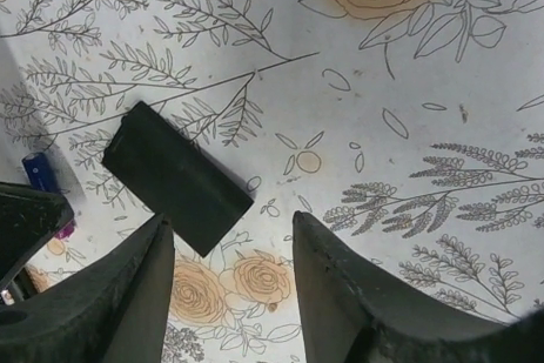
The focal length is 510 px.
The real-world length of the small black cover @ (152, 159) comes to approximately 60 mm.
